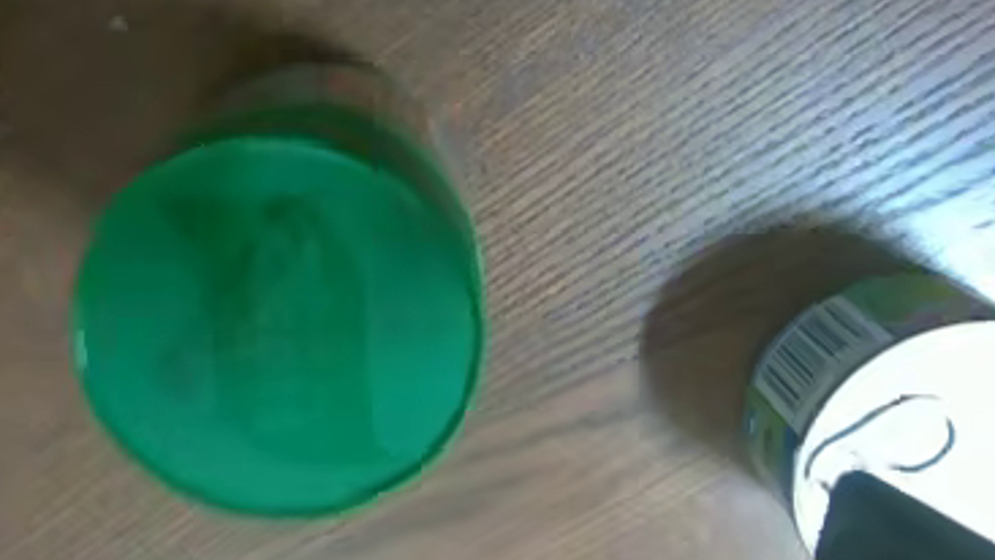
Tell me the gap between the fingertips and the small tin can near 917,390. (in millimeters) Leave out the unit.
159
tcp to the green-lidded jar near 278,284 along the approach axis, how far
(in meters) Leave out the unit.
0.046
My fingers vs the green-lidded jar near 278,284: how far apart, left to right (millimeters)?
left 14
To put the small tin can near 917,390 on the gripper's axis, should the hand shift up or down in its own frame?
down
